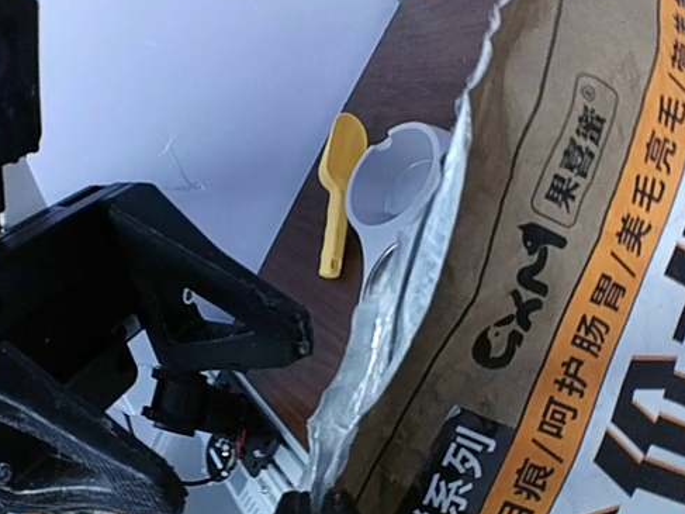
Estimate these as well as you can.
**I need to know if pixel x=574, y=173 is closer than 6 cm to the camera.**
no

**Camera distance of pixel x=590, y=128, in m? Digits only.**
0.115

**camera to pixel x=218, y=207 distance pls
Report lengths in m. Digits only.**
0.750

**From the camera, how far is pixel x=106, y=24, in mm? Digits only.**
589

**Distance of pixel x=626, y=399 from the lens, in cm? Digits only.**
11.9

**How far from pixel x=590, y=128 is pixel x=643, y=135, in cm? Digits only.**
2.0

